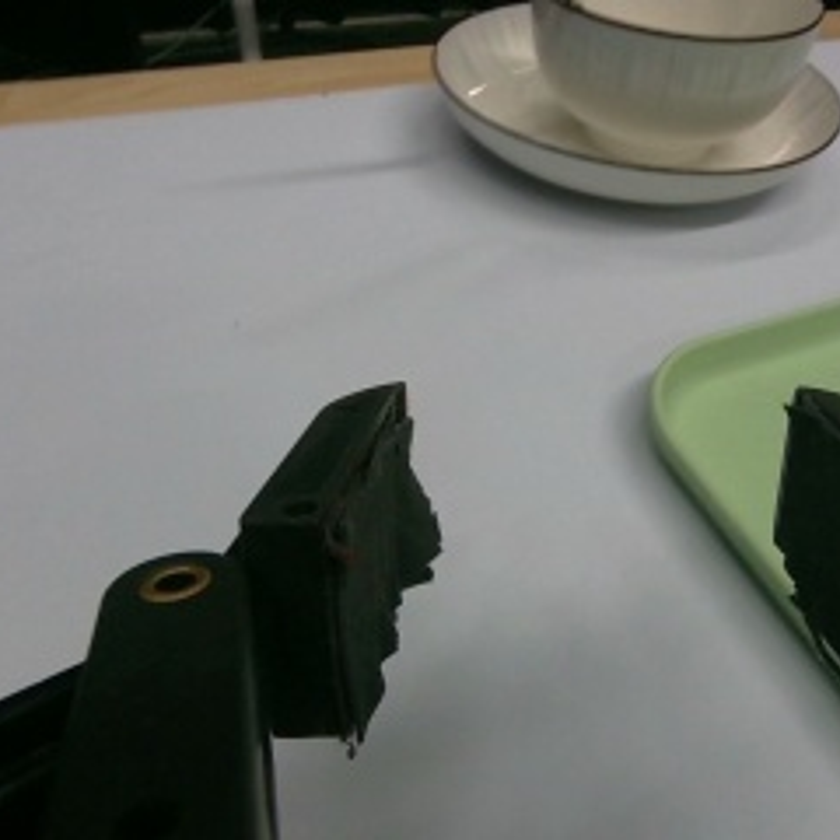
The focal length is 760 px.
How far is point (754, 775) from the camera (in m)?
0.16
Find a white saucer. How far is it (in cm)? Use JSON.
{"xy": [498, 96], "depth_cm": 35.4}
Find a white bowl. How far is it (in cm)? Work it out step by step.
Pixel: (670, 71)
Opposite edges: (547, 82), (792, 82)
Apparent size = 792 - 547 = 245 px
True size ≈ 9.4 cm
Depth = focal length × true size / apparent size = 760 × 9.4 / 245 = 29.2 cm
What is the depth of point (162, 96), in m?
0.39
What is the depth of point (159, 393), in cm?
22.0
